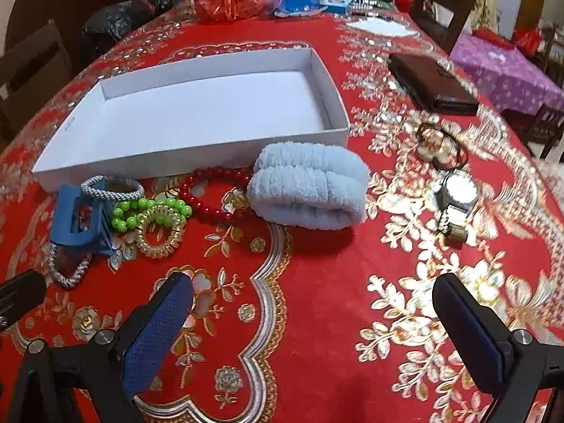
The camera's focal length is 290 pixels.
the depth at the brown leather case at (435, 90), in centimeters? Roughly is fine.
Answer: Around 33 cm.
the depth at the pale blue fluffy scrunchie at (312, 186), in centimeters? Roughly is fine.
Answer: Around 17 cm.
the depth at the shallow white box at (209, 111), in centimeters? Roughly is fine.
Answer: Around 31 cm.
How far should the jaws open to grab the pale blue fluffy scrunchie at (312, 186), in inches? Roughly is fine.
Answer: Around 3 in.
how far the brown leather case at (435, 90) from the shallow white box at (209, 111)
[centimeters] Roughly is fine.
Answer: Around 28 cm.
